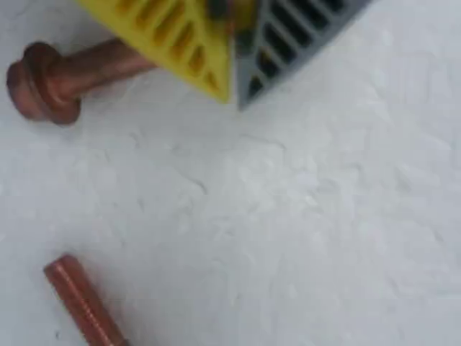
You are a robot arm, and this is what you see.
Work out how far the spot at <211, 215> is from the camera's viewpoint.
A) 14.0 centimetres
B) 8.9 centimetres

A) 14.0 centimetres

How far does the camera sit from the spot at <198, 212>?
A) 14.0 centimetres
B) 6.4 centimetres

A) 14.0 centimetres

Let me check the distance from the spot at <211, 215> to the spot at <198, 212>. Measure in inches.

0.2 inches

